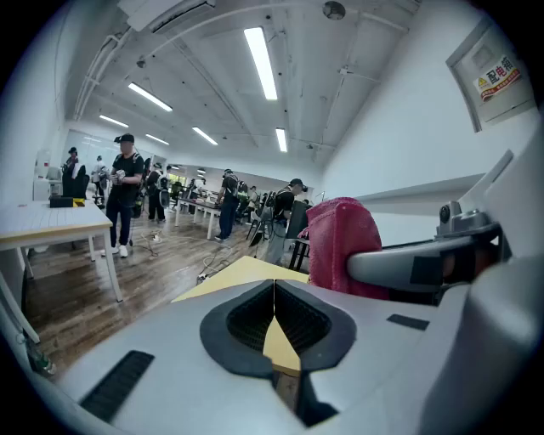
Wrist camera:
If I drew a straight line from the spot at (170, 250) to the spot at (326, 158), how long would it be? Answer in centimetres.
493.3
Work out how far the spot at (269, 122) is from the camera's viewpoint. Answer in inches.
125.7
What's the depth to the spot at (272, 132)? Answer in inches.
145.9
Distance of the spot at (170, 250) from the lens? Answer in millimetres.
1763
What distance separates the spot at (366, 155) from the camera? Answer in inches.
53.4
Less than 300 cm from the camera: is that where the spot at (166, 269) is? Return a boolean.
True
